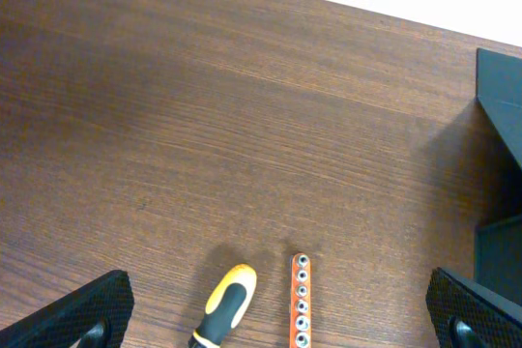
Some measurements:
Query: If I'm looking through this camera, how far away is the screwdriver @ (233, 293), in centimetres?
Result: 24.8 cm
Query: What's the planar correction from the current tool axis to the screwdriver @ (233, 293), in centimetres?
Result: Left: 3.9 cm and down: 12.1 cm
